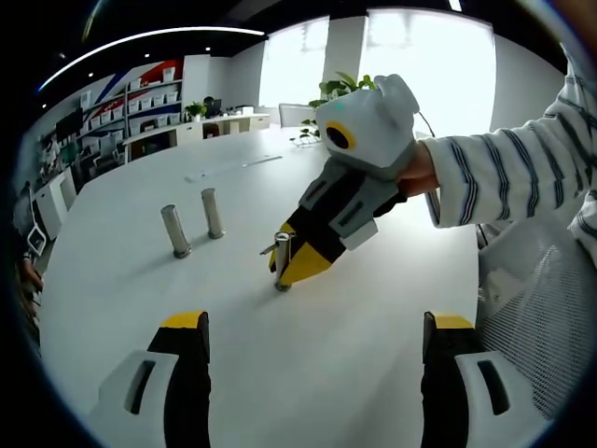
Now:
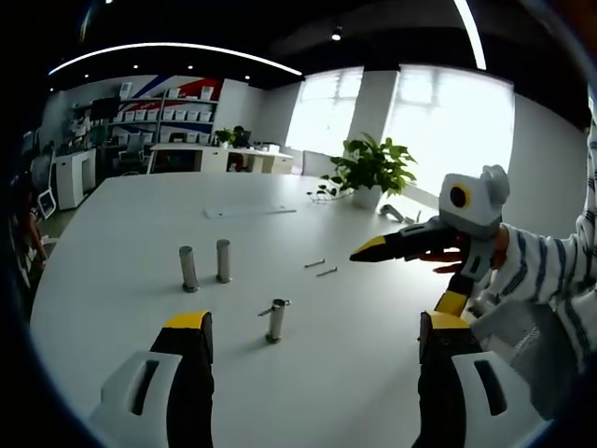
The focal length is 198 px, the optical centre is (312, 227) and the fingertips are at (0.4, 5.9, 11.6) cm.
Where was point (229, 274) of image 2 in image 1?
[221, 227]
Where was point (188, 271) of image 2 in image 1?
[175, 235]
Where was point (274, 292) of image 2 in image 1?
[274, 234]
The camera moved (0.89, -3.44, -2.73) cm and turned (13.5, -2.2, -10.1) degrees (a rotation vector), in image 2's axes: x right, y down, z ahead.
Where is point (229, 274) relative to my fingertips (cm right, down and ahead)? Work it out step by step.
In image 1: (221, 227)
Lens distortion: too large to triangulate
Estimated depth ~ 27.5 cm
Right of the camera ~ -12.6 cm
Down from the camera ~ 7.1 cm
Offset = (right, down, depth) - fingertips = (-12.6, 7.1, 27.5) - (0.4, 5.9, 11.6) = (-13.0, 1.2, 15.9) cm
If I closed now, would that point be between the fingertips? no
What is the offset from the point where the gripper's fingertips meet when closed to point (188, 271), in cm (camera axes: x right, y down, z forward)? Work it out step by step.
In image 1: (175, 235)
Lens distortion: too large to triangulate
Estimated depth ~ 22.1 cm
Right of the camera ~ -16.5 cm
Down from the camera ~ 5.8 cm
Offset = (right, down, depth) - fingertips = (-16.5, 5.8, 22.1) - (0.4, 5.9, 11.6) = (-16.9, -0.1, 10.5) cm
If I closed now, would that point be between the fingertips? no
